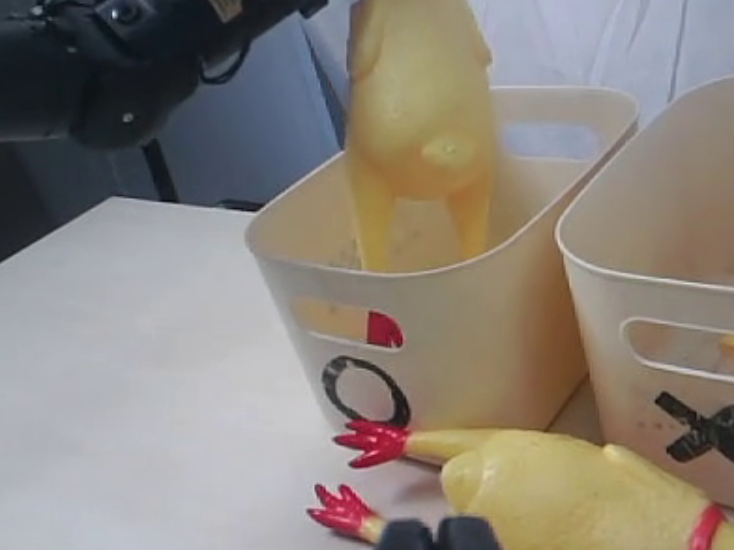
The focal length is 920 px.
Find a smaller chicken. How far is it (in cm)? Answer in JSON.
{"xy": [420, 58], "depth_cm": 47.8}
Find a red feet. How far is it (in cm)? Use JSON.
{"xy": [382, 442], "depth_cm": 51.8}
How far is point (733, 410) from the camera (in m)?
0.42
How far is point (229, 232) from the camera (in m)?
0.90
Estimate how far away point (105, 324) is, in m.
0.79
